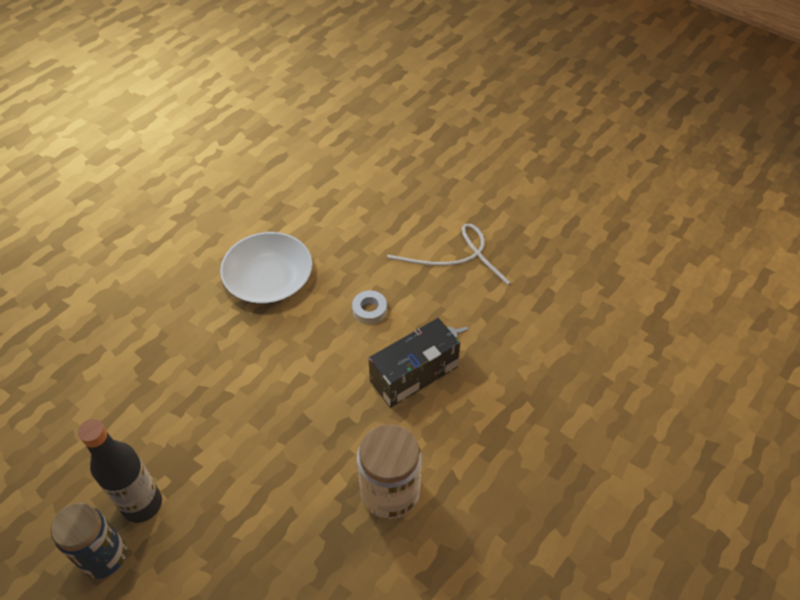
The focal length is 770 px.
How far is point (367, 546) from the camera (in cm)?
108.6
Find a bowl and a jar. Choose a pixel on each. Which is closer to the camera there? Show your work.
Bowl: at (266, 267), depth ≈ 138.4 cm
Jar: at (389, 471), depth ≈ 100.8 cm
Compare the depths: 100.8 < 138.4
Closer to the camera: jar
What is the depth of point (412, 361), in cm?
118.2
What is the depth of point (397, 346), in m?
1.198
